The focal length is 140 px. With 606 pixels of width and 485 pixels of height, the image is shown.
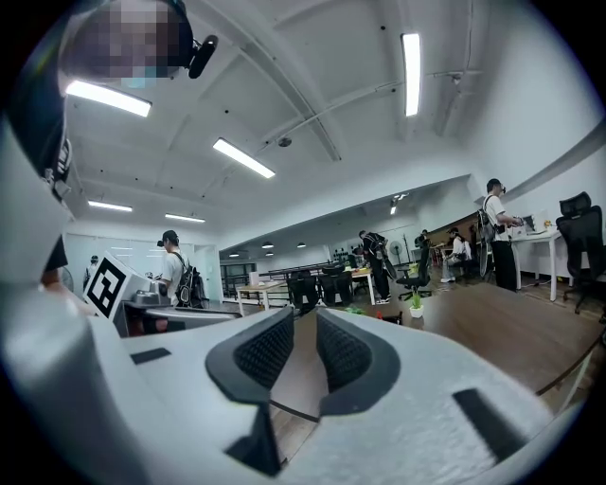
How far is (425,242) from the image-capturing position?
2168mm

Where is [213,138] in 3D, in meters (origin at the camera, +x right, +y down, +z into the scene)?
(-1.822, -2.000, 2.252)

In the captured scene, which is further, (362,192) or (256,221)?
(256,221)

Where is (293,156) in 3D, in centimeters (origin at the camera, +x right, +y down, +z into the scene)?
(-25.7, -191.0, 309.2)

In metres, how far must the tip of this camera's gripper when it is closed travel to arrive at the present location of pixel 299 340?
0.631

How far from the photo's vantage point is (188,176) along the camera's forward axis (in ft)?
10.085

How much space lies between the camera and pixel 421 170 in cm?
224.5

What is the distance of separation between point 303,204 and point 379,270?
235.5cm

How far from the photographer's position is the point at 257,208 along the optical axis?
173.72 inches

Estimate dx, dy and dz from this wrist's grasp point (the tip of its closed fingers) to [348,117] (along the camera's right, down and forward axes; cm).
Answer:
(82.5, -224.0, 198.2)

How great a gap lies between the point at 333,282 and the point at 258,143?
121.60 inches

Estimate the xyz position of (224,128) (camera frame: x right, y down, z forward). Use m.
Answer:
(-1.491, -2.069, 2.099)

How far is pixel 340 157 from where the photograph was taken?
3.121 m

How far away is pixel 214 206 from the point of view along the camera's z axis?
480.3 cm

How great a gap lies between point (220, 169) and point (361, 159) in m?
3.460

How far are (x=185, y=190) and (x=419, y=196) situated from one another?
24.968ft

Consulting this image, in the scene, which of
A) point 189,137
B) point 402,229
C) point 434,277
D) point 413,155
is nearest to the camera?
point 189,137

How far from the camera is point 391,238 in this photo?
4609 millimetres

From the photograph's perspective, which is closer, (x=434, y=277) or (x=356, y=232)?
(x=434, y=277)

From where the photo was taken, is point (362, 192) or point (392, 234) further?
point (392, 234)

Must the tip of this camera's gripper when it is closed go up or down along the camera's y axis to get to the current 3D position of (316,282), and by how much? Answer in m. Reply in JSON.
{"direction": "down", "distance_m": 0.724}

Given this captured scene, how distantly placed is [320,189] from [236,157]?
80.39 inches

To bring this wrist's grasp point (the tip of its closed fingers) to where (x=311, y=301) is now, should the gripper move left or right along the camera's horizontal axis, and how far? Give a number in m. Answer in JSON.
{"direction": "right", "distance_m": 0.150}

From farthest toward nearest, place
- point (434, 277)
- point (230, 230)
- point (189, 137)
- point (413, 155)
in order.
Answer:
point (230, 230), point (434, 277), point (413, 155), point (189, 137)

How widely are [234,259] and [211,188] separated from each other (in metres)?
2.749

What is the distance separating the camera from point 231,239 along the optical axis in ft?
16.380

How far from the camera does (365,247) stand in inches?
111.40
